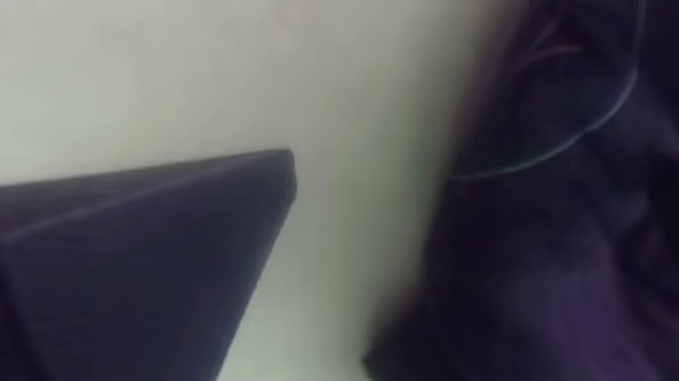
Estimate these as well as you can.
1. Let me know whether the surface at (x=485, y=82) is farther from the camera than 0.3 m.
no
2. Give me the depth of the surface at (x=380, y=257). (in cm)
15.2 cm
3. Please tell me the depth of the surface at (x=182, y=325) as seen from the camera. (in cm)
8.3 cm
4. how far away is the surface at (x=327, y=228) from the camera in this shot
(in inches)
5.9 in
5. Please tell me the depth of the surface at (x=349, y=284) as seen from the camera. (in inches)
6.1 in
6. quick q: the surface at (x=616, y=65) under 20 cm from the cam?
yes
